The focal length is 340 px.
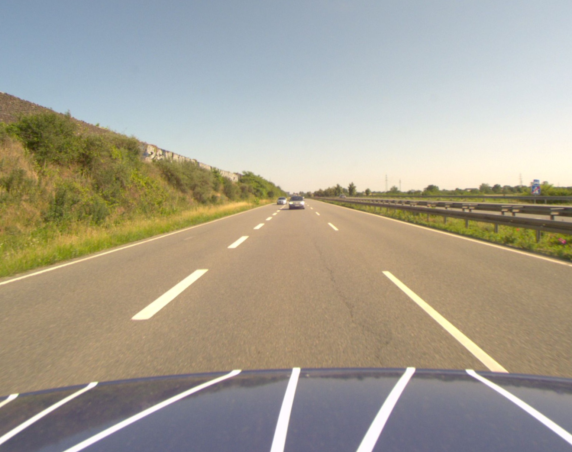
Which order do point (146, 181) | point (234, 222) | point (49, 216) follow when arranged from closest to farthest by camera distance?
point (49, 216)
point (234, 222)
point (146, 181)

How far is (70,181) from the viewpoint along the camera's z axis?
56.9 feet

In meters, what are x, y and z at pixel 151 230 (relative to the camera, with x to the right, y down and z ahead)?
(-6.04, 0.17, 15.50)

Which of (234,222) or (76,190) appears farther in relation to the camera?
(234,222)

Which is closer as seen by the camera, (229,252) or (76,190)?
(229,252)

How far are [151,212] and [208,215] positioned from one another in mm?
3975

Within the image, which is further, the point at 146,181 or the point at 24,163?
the point at 146,181

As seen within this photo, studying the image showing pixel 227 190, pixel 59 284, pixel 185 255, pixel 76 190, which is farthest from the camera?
pixel 227 190

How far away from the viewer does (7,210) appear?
41.9 ft

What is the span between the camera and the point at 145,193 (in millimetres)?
24541

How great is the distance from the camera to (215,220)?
25.1 metres

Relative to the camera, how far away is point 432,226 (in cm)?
1455

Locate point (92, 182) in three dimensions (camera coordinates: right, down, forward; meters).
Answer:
(-10.81, -2.49, 19.23)

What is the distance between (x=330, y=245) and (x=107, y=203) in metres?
12.8

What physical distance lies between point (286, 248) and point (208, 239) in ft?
14.7

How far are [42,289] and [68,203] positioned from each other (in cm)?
933

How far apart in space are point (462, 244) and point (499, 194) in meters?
31.7

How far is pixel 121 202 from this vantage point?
20.5 metres

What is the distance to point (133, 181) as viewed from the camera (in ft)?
76.0

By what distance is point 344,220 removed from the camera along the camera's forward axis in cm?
1902

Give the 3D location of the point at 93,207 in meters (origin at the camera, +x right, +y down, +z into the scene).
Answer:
(-9.25, -0.96, 16.65)

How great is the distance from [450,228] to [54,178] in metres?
18.1

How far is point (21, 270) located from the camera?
8.23 m
